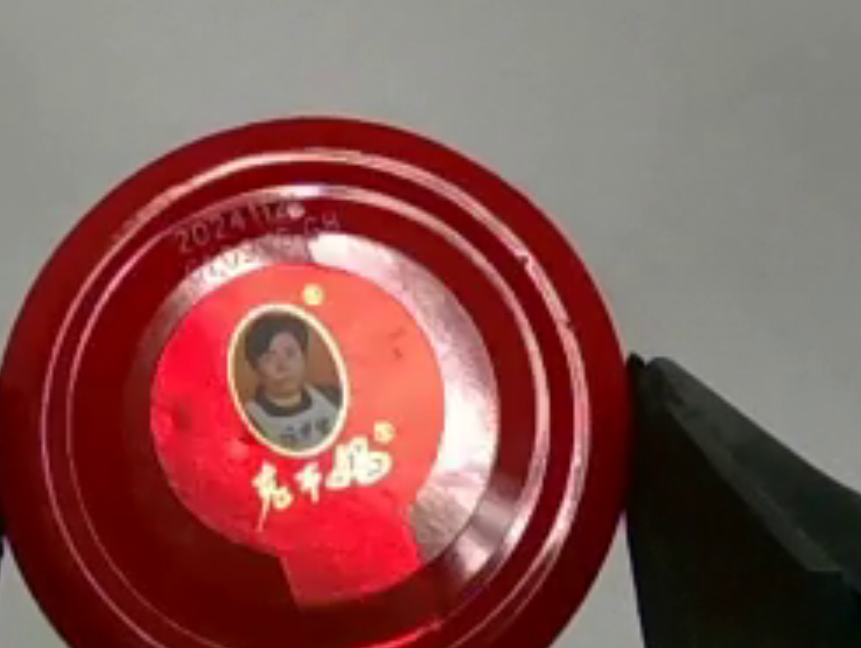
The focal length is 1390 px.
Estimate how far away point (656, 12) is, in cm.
48.8
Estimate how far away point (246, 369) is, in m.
0.136
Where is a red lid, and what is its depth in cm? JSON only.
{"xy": [309, 401], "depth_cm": 13.4}
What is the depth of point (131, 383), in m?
0.136
